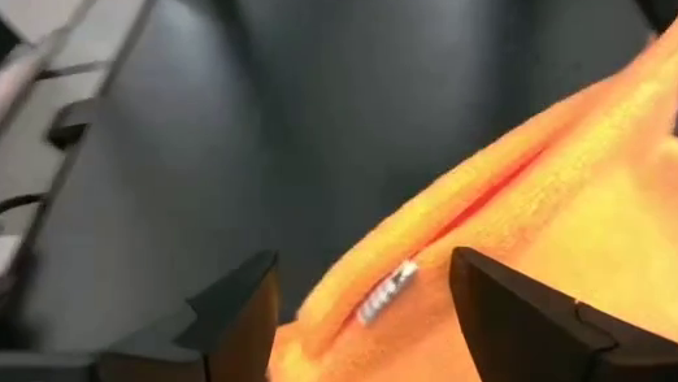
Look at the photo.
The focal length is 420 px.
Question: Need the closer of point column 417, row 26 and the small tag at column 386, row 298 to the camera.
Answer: small tag at column 386, row 298

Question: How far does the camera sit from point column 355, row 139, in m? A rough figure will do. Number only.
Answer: 0.21

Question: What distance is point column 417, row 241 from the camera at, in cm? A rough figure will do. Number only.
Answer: 12

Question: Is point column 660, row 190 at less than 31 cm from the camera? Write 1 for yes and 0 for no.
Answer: 1

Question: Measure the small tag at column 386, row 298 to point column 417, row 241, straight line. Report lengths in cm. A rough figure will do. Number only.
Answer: 2

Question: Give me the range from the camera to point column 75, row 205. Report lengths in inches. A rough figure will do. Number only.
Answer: 9

